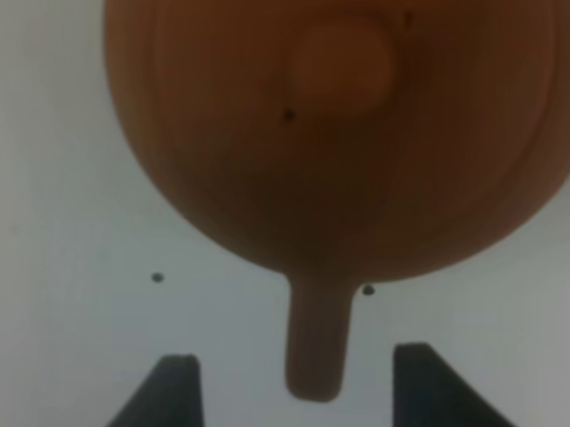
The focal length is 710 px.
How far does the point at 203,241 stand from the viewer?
189 mm

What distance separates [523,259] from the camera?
0.576ft

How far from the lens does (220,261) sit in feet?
0.625

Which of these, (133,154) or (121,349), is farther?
(121,349)

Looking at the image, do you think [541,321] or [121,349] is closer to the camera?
[541,321]

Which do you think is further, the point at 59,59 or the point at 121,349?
the point at 121,349

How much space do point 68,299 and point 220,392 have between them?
0.051 meters

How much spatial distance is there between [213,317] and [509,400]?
80mm

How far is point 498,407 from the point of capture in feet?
0.614

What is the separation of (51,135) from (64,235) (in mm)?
28

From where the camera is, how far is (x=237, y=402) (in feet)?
0.663

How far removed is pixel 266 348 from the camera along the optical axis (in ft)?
0.642

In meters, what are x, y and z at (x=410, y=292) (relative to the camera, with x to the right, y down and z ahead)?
(0.032, 0.020, 0.183)

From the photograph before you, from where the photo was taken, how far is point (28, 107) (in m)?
0.186

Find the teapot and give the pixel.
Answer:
(357, 153)

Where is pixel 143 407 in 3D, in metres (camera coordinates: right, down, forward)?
(-0.019, 0.026, 0.097)

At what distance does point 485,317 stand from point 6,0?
0.145 m

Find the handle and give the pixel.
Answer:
(318, 342)

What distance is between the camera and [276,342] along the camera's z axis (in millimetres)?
195
